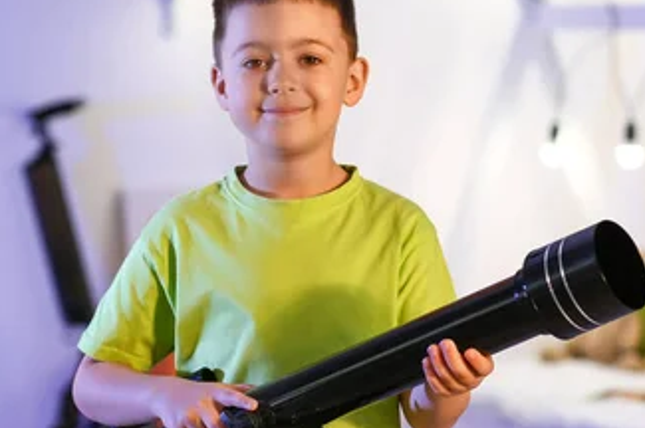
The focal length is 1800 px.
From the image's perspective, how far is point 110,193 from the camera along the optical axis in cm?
575

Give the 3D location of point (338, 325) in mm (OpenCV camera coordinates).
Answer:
(14, 98, 1569)

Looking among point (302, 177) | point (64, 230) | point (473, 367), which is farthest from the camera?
point (64, 230)

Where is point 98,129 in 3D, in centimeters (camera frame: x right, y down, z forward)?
(-71, -27, 572)

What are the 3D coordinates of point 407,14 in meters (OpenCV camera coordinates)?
(0.28, -0.66, 5.97)

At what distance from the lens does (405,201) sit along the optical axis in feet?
5.41

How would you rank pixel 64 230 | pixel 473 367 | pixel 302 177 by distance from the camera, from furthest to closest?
pixel 64 230 → pixel 302 177 → pixel 473 367

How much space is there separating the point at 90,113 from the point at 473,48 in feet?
4.30

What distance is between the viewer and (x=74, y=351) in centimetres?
568

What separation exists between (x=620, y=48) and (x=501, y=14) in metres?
0.47

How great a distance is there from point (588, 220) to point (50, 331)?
6.31 feet

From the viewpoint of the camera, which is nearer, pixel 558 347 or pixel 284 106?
pixel 284 106

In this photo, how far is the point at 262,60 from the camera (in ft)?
5.17

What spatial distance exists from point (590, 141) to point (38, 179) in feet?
6.36

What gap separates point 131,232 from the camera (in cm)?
570

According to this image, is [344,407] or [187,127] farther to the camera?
[187,127]

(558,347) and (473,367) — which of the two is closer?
(473,367)

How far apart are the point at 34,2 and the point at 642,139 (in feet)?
7.00

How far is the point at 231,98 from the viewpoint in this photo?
1594mm

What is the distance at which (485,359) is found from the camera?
137 cm

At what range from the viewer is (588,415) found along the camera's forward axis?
487 cm

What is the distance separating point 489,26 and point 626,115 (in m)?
0.61

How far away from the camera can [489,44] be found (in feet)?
19.9
